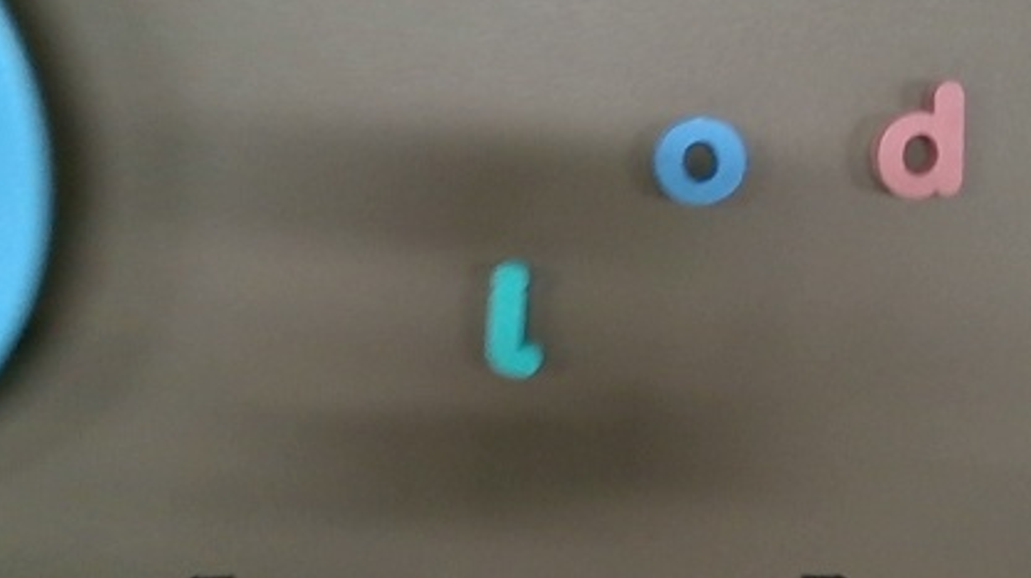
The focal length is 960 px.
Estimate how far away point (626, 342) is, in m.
0.285
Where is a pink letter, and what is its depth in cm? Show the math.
Position in the image: (938, 124)
Opposite edges: (876, 139), (963, 141)
Size in pixels = √((963 - 876)² + (141 - 139)²) = 87 px
Physical size ≈ 2.6 cm
Depth = focal length × physical size / size in pixels = 960 × 2.6 / 87 = 28.7 cm
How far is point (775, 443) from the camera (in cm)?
29.5
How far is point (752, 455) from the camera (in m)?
0.295
